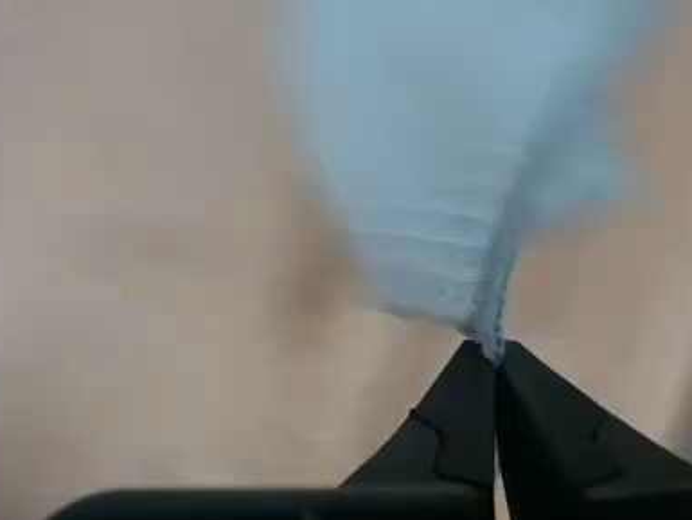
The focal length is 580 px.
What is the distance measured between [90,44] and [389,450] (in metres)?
0.273

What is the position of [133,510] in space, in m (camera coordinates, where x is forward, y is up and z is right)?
(0.037, -0.015, -0.013)

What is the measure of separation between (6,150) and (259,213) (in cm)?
11.0

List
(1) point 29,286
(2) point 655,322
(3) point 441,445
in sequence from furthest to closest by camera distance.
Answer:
(2) point 655,322 → (1) point 29,286 → (3) point 441,445

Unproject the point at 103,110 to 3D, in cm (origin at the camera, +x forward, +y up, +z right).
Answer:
(28.3, 6.7, -10.7)

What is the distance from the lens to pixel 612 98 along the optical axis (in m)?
0.306

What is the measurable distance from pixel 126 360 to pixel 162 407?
2.7 cm

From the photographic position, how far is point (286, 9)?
28.9cm

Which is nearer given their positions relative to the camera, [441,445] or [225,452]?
[441,445]

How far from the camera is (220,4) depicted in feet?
0.941

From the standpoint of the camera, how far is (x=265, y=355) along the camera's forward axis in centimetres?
29.2

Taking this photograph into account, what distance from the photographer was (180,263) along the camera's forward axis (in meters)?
0.288

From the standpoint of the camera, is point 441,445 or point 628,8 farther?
point 628,8

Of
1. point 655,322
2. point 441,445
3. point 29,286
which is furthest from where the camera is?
point 655,322

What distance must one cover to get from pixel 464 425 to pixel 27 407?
26.7cm

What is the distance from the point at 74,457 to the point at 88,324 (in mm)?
61

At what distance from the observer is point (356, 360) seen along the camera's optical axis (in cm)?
29.7

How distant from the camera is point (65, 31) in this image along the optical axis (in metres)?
0.281

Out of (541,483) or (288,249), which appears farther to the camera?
(288,249)

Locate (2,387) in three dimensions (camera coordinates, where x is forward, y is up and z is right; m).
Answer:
(0.282, -0.057, -0.150)

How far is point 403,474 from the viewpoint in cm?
6.0

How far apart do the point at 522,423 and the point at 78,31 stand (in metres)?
0.278

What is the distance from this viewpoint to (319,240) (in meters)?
0.294
